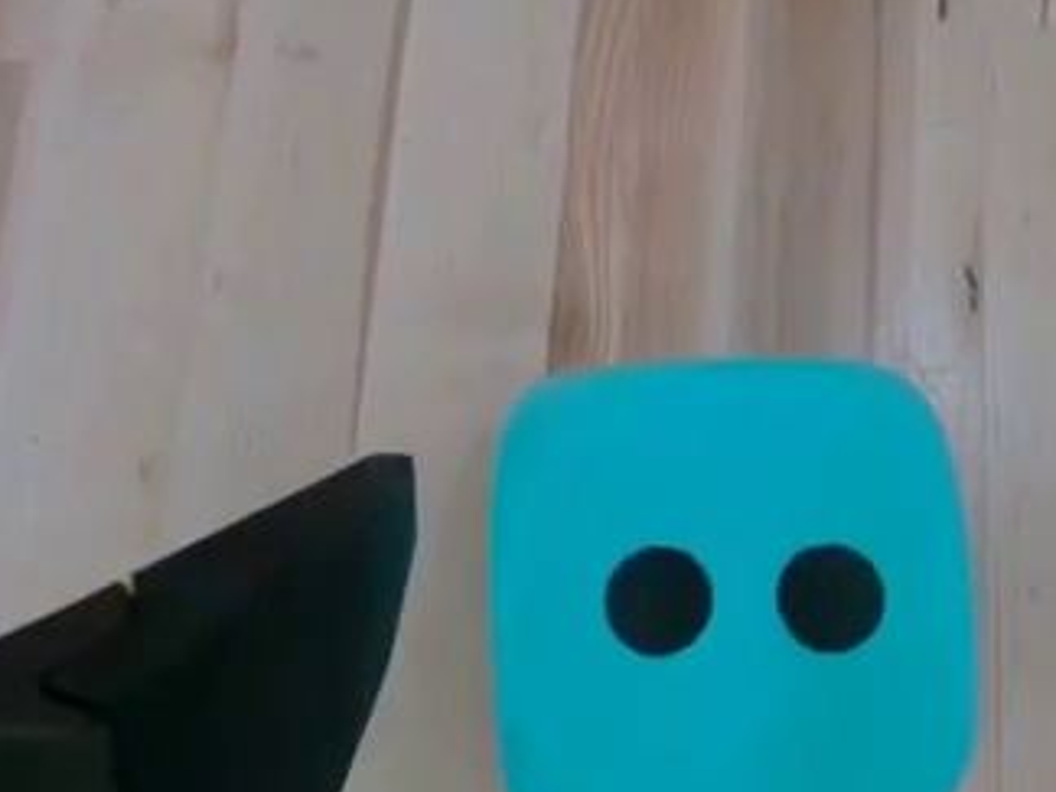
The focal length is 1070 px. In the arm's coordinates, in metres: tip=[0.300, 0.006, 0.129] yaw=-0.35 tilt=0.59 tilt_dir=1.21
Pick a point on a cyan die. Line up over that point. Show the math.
Cyan die: at (734, 624)
Where the gripper would land: (732, 521)
Offset right in the image ≈ 0.000 m
Offset up in the image ≈ -0.016 m
Image right, in the arm's axes = (cos(yaw), sin(yaw)) = (cos(-0.35), sin(-0.35)) = (0.939, -0.343)
Image up, in the arm's axes = (-sin(yaw), cos(yaw)) = (0.343, 0.939)
Move = offset right × image right + offset up × image up = 0.000 × (0.939, -0.343) + (-0.016) × (0.343, 0.939) = (-0.005, -0.015) m
New position = tip + move = (0.300, 0.006) + (-0.005, -0.015) = (0.295, -0.009) m
Length of the move = √((-0.005)² + (-0.015)²) = 0.016 m
Lined up to begin with (within 0.02 m)? 0.016 < 0.02, so yes
